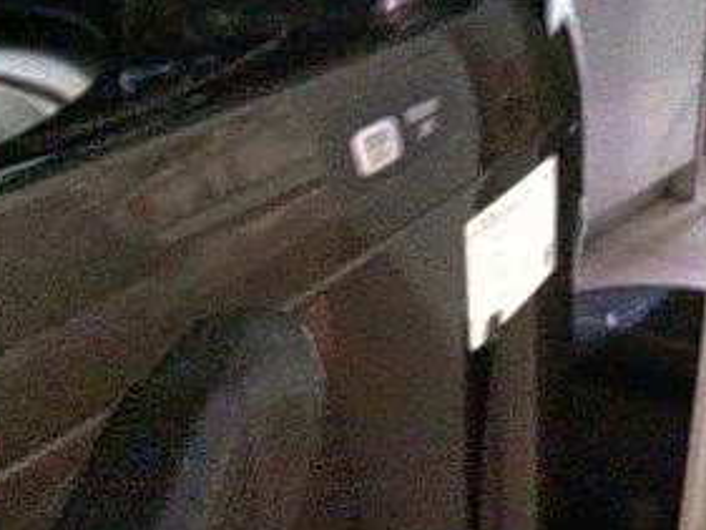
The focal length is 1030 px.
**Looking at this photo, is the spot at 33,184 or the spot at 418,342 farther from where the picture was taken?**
The spot at 418,342.

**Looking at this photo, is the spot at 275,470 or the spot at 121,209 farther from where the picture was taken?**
The spot at 121,209.

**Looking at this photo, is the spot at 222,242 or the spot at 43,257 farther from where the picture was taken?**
The spot at 222,242.

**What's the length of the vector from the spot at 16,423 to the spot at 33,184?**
Approximately 5.0 cm.

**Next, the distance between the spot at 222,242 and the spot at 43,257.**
Approximately 5.0 cm.

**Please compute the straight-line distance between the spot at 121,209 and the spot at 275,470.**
Approximately 15.4 cm.

